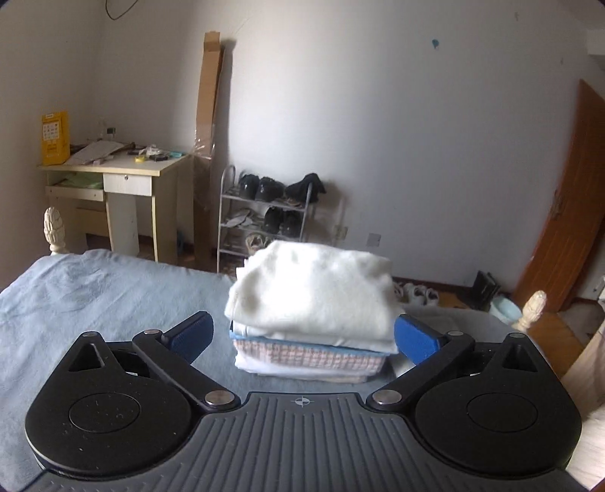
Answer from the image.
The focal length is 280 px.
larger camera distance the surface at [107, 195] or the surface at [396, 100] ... The surface at [396, 100].
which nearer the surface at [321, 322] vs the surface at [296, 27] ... The surface at [321, 322].
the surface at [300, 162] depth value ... 58.3 in.
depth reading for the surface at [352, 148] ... 57.4 in.
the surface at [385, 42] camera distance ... 45.9 in.
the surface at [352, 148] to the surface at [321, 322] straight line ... 49.7 in.
